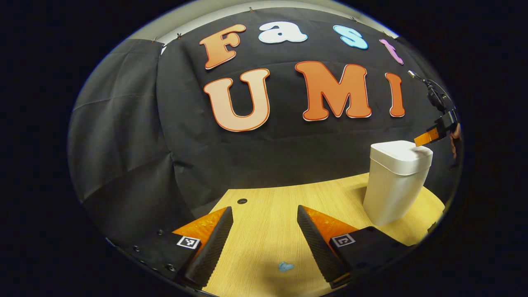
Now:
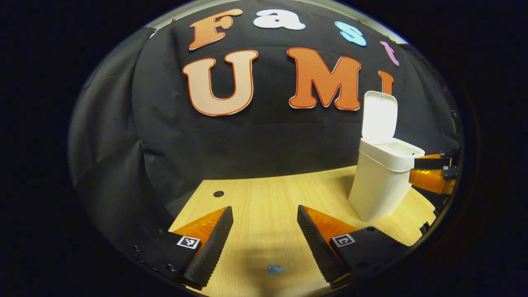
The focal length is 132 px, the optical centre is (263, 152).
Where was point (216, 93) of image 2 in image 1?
[237, 111]
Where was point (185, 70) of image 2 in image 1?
[205, 89]
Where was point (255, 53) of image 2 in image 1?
[266, 72]
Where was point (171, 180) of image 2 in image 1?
[198, 188]
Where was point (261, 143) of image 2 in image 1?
[281, 155]
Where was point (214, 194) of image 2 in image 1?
[238, 202]
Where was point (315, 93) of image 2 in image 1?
[326, 104]
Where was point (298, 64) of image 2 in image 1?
[306, 78]
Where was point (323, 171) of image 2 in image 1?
[340, 179]
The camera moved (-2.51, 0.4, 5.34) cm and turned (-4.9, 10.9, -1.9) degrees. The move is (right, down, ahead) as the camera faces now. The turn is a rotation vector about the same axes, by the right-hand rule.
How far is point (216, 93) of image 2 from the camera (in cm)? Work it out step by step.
Same point in image 1: (237, 111)
Lens distortion: too large to triangulate
Estimated depth ~ 43.7 cm
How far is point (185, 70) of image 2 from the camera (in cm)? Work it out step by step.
Same point in image 1: (205, 89)
Lens distortion: too large to triangulate
Estimated depth ~ 38.0 cm
